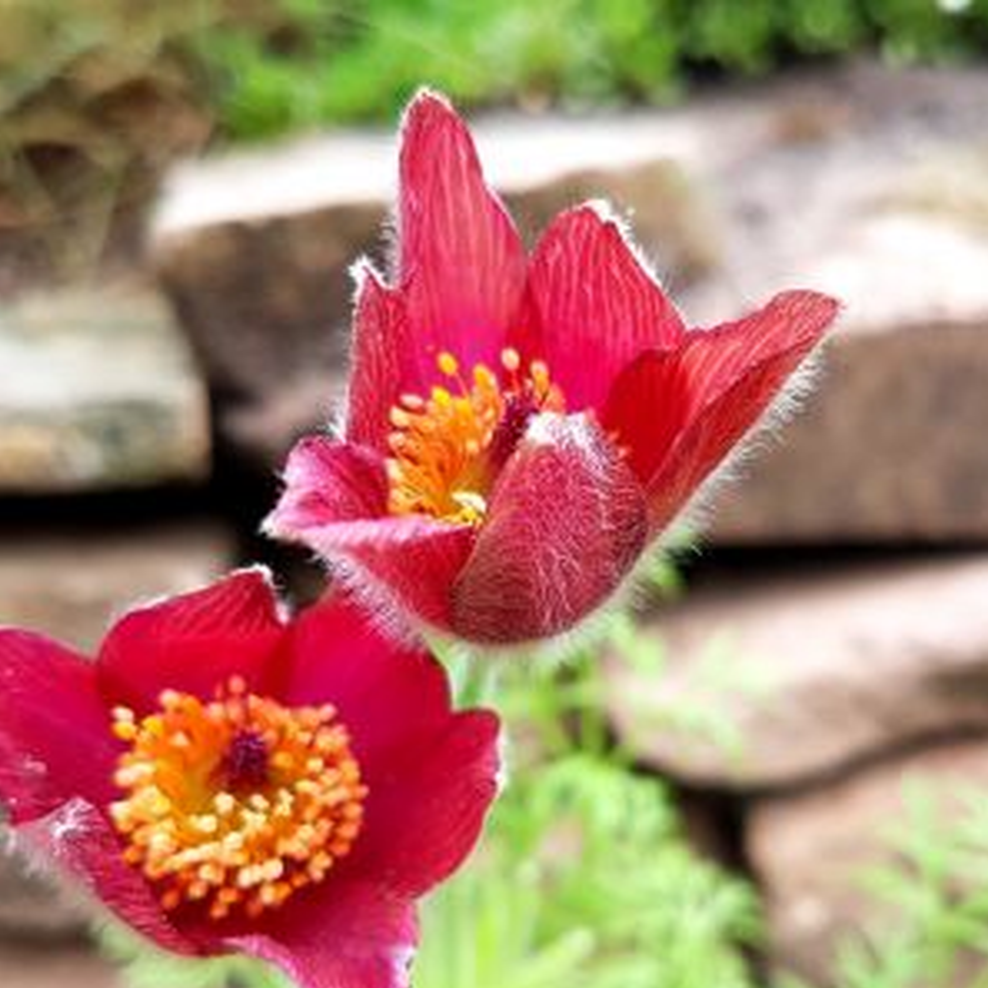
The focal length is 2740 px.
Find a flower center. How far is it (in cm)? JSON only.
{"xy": [234, 796], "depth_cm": 26.9}
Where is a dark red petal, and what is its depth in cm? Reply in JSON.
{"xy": [450, 244], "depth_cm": 26.9}
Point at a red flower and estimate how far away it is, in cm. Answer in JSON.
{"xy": [231, 780], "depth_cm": 26.9}
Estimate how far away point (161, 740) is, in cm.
27.1
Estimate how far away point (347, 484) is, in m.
0.245
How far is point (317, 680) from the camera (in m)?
0.279
